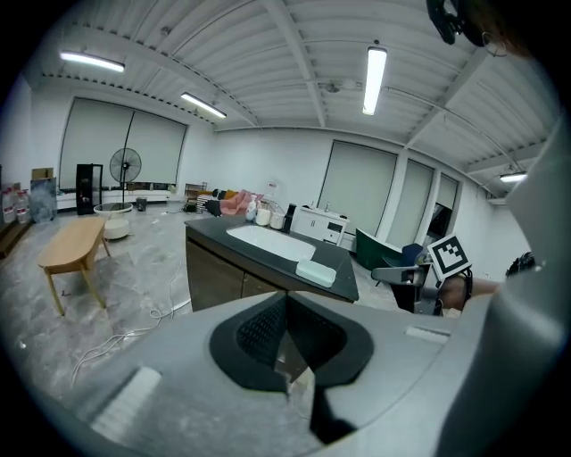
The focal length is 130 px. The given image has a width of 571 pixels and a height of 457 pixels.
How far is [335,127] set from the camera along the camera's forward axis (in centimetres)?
256.7

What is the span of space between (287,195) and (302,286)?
3.19 meters

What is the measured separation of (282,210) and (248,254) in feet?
10.15

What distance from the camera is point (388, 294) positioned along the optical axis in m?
1.60

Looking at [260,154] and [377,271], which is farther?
[260,154]

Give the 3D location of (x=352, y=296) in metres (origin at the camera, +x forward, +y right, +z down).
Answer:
(0.352, 0.205, 0.208)

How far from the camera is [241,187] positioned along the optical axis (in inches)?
152.39

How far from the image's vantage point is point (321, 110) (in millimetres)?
2087

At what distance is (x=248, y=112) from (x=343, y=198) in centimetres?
330.0

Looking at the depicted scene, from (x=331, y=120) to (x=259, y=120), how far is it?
2007 millimetres

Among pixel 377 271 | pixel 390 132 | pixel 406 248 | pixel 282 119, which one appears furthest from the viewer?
pixel 282 119

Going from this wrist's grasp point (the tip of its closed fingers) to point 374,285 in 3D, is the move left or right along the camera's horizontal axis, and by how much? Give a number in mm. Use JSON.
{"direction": "right", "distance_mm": 1425}

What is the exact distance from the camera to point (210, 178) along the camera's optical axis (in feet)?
14.07

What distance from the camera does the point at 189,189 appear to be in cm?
384.5

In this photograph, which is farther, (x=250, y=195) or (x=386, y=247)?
(x=250, y=195)

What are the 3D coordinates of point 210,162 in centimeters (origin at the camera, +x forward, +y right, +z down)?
(421.2, -266.8, -232.4)

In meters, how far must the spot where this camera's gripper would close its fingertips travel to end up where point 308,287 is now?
0.32

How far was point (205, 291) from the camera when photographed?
0.61 metres

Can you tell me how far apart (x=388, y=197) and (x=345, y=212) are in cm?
109.9

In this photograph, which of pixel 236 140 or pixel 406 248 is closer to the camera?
pixel 406 248

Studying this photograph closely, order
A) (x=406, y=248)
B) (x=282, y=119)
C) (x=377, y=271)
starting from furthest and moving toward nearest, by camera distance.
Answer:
(x=282, y=119)
(x=406, y=248)
(x=377, y=271)

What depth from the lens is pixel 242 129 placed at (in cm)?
362.5

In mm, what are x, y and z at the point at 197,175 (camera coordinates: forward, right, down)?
(4072, -3039, -1827)

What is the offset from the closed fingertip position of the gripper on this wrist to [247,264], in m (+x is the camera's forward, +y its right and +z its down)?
(0.355, -0.140, 0.081)

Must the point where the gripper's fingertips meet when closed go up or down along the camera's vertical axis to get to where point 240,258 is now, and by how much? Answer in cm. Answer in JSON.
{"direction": "down", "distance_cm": 6.0}

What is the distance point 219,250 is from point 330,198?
3.09 metres

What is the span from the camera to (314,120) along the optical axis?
8.931 ft
